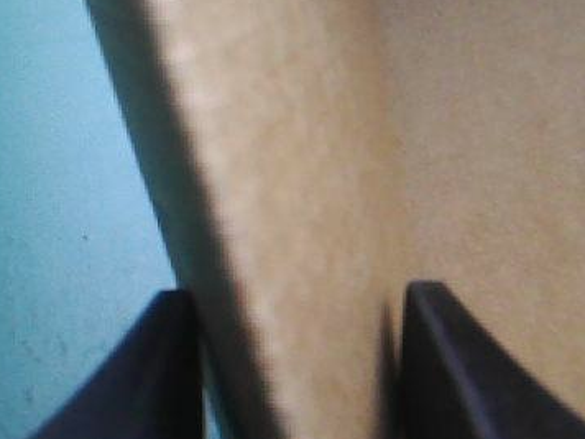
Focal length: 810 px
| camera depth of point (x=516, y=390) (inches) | 3 |
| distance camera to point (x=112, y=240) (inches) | 16 |
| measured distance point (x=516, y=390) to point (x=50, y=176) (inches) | 15 |
